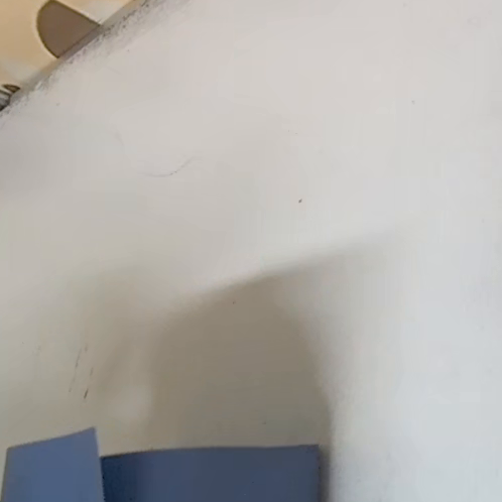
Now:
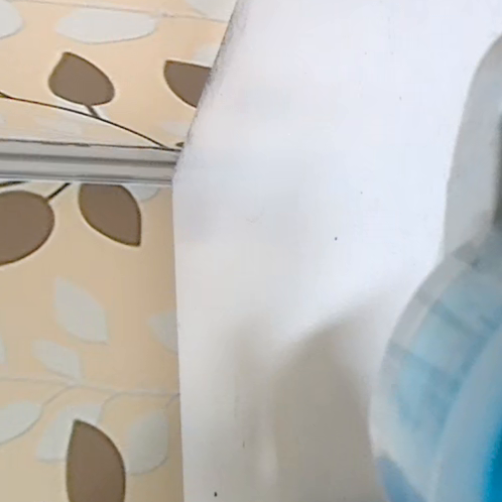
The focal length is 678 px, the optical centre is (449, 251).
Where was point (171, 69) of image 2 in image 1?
[51, 9]
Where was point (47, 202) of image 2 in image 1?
out of view
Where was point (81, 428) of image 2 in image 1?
out of view
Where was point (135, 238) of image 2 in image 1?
out of view
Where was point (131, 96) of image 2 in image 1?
out of view
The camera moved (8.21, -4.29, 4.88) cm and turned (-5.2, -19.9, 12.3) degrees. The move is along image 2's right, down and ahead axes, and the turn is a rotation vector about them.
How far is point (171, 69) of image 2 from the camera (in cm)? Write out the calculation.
Match in image 1: (51, 9)
Lens distortion: small, but non-square pixels can throw off triangulation
Depth by eye ≈ 60.7 cm
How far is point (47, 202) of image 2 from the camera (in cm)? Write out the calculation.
Match in image 1: out of view, so can't triangulate
Depth by eye ≈ 75.9 cm
